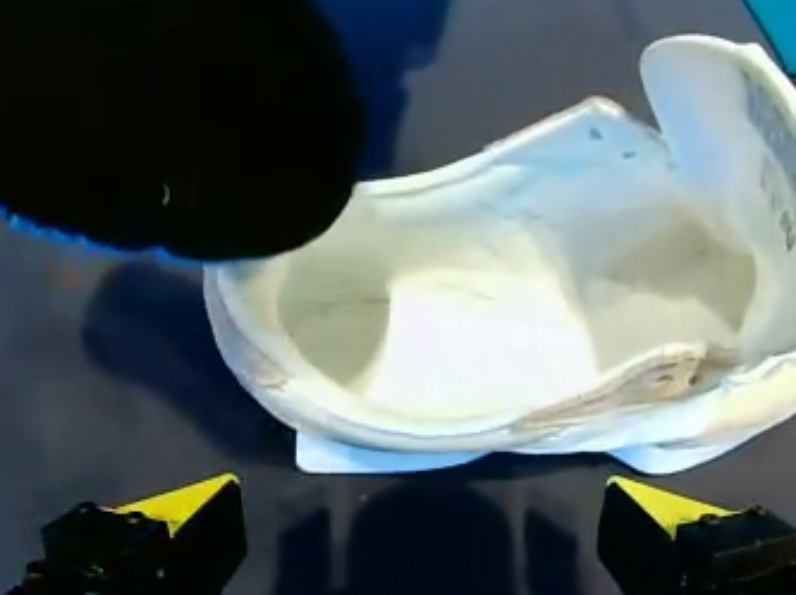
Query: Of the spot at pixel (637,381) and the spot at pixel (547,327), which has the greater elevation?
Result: The spot at pixel (637,381).
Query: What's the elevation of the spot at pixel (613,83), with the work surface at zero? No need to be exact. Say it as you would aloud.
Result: Zero centimetres.
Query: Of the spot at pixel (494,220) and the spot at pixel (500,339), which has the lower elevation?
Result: The spot at pixel (500,339).
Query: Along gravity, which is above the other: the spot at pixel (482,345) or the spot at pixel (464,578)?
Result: The spot at pixel (482,345).
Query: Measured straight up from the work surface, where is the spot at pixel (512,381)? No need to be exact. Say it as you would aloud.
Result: Three centimetres.
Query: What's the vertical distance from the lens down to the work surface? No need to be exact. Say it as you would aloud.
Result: Twenty-two centimetres.
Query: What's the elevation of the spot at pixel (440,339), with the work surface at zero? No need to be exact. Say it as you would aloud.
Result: Four centimetres.
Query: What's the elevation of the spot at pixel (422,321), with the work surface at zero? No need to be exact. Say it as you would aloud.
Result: Four centimetres.
